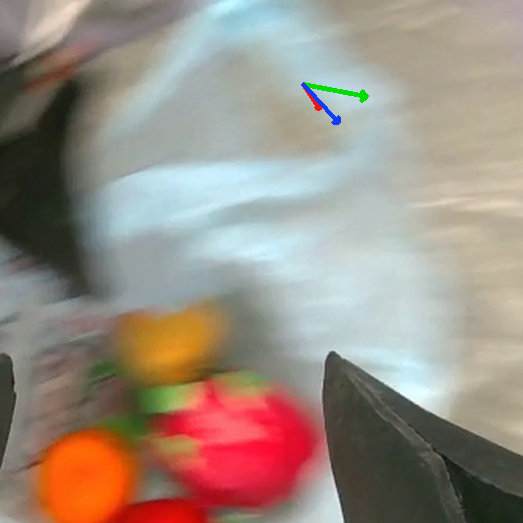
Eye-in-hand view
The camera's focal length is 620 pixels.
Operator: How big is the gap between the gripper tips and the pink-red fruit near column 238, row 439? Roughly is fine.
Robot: ~26 cm
